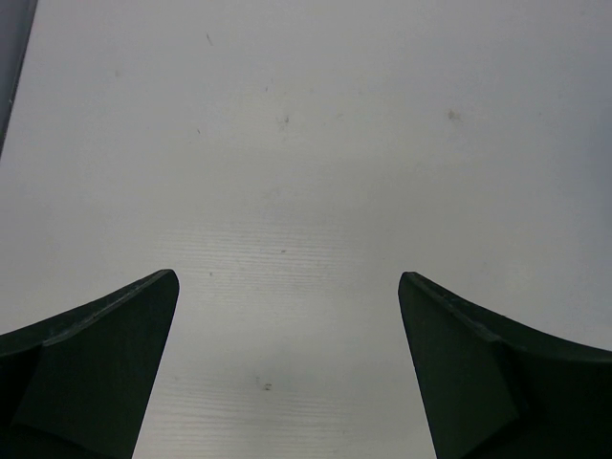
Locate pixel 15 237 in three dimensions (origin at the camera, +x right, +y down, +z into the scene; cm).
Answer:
(-27.8, 0.2, 35.8)

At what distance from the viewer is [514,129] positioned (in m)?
0.436

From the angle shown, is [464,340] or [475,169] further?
[475,169]

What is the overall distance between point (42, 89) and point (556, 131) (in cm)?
58.4

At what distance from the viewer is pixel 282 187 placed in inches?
15.53

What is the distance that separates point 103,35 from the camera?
416 mm

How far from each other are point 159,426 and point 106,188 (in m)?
0.234

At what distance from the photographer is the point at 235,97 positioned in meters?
0.413

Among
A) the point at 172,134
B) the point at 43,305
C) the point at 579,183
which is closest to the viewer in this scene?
the point at 43,305

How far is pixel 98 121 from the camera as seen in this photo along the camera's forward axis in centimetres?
39.2

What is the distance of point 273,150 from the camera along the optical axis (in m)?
0.403

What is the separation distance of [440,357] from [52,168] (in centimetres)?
41.2

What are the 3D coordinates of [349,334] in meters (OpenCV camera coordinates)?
(0.047, 0.097, 0.367)

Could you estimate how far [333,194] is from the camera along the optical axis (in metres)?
0.398

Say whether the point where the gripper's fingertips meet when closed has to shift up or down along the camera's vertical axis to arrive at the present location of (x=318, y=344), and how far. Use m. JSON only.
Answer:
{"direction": "down", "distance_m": 0.089}

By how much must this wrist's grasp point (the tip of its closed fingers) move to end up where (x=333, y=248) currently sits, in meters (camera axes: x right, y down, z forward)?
(0.038, -0.004, 0.235)

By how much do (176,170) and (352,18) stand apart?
0.926 feet

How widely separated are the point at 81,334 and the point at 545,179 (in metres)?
0.483

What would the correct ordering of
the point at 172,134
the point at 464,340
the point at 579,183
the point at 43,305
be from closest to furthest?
the point at 464,340, the point at 43,305, the point at 172,134, the point at 579,183

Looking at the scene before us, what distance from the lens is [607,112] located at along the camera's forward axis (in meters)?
0.454

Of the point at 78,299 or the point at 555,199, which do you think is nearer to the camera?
the point at 78,299

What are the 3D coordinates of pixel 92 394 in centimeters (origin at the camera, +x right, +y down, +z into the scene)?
(-4.9, 3.7, 8.7)

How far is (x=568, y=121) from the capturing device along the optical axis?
445 mm

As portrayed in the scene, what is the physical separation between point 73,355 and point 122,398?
30 millimetres

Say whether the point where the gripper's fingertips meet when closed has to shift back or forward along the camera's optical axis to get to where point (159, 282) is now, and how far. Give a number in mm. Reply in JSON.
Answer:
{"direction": "back", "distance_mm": 21}

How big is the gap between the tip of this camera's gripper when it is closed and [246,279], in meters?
0.227

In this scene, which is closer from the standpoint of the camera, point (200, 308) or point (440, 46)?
point (200, 308)
